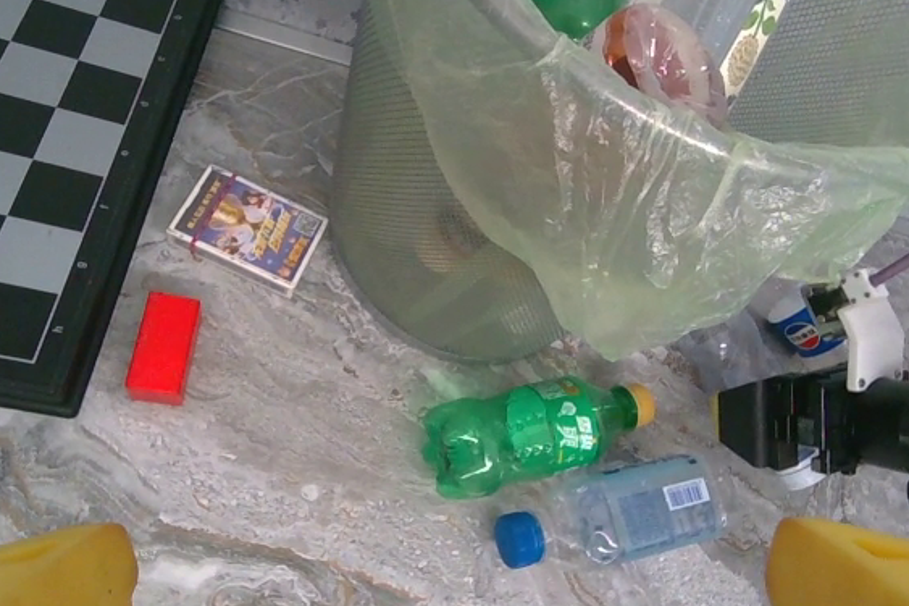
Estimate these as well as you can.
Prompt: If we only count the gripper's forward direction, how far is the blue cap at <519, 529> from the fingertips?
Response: 21.9 centimeters

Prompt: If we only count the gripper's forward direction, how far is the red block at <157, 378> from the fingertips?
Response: 23.7 centimeters

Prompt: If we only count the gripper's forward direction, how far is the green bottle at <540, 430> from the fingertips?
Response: 25.1 centimeters

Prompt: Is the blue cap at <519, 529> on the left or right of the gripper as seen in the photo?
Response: Right

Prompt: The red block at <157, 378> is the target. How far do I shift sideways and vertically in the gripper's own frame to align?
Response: 16.4 centimeters left, then 11.3 centimeters down

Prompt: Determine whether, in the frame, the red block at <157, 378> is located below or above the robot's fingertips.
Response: Above

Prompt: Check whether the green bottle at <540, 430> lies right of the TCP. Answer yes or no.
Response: Yes

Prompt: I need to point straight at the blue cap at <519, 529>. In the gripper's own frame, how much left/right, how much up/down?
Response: 4.4 centimeters right, then 20.4 centimeters down

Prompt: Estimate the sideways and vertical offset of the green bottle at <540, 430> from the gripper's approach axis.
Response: 5.7 centimeters right, then 15.6 centimeters down

